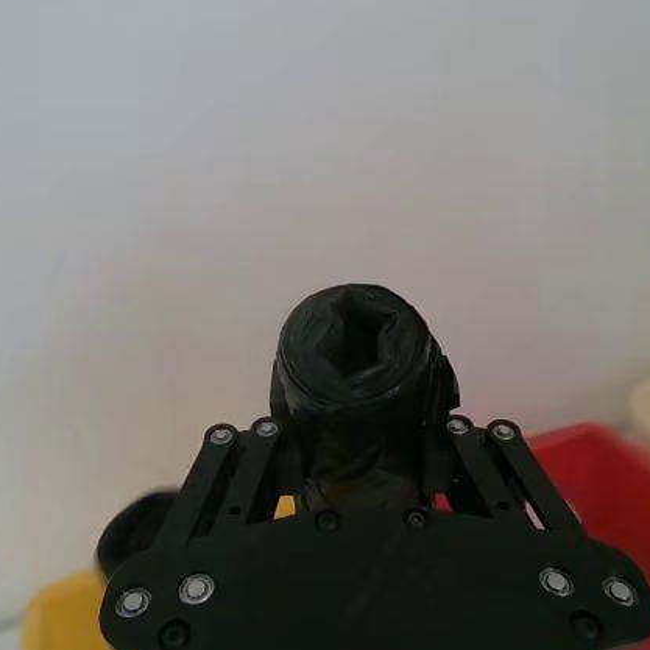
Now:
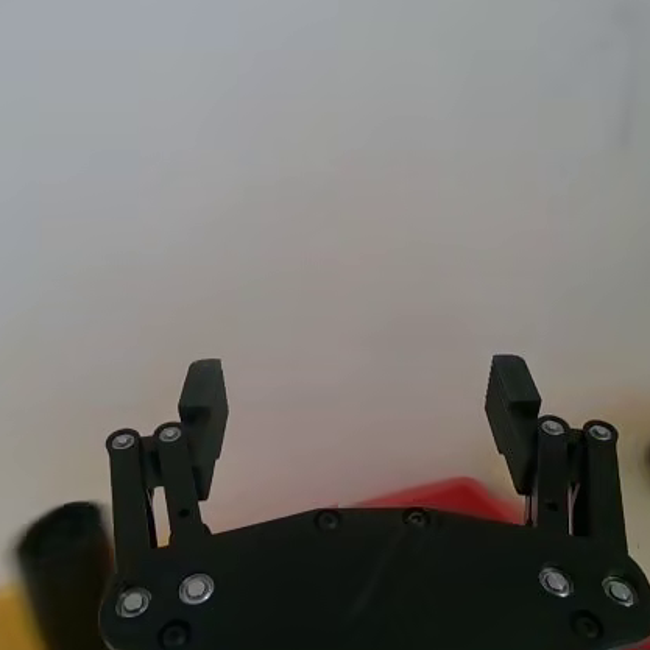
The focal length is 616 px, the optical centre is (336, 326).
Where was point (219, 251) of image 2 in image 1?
[280, 166]
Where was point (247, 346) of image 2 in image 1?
[319, 279]
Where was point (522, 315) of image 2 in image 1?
[632, 220]
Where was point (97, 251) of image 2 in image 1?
[136, 177]
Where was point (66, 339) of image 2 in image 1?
[110, 286]
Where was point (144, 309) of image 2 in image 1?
[197, 243]
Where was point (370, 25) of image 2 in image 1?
out of view
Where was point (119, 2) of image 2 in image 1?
out of view
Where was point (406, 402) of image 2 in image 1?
[500, 331]
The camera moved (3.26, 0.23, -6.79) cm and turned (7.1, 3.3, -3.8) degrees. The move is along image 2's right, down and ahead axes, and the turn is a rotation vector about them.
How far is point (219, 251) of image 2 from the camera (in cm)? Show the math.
Same point in image 1: (280, 166)
Lens distortion: small
Without the rotation = (280, 166) rotated by (-7.1, -3.3, 3.8) degrees = (254, 240)
Parallax in x = 254 - 219 = 35 px
Pixels from centre = 254 - 336 = -82 px
Depth = (focal length * move right - pixels from centre * move ahead) / parallax = (616 * 3.26 - (-82) * (-6.79)) / 35 = (2008.16 - 556.78) / 35 = 1451.38 / 35 = 41.5 cm
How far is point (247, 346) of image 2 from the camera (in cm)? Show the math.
Same point in image 1: (319, 279)
Lens distortion: small
Without the rotation = (319, 279) rotated by (-7.1, -3.3, 3.8) degrees = (284, 353)
Parallax in x = 284 - 247 = 37 px
Pixels from centre = 284 - 336 = -52 px
Depth = (focal length * move right - pixels from centre * move ahead) / parallax = (616 * 3.26 - (-52) * (-6.79)) / 37 = (2008.16 - 353.08) / 37 = 1655.08 / 37 = 44.7 cm
